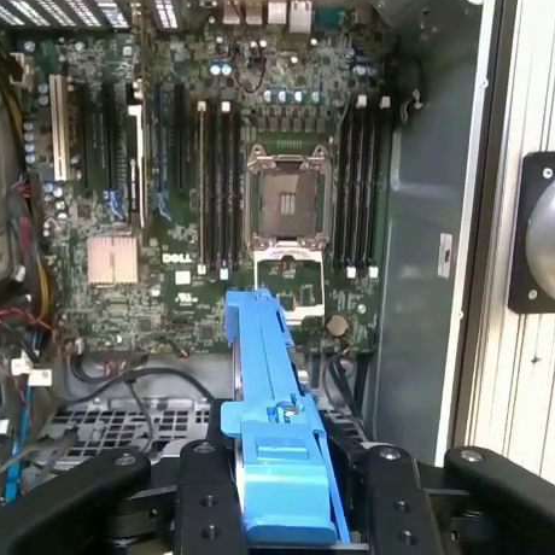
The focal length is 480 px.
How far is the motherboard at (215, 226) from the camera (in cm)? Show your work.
True span ≈ 29.1 cm
Edge pixels: (202, 26), (224, 350)
Span in pixels = √((224 − 202)² + (350 − 26)²) = 325 px
Distance from the camera = focal length × true span / span in pixels = 480 × 29.1 / 325 = 43.0 cm
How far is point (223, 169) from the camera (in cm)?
42.5
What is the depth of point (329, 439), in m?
0.131
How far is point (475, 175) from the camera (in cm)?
29.5
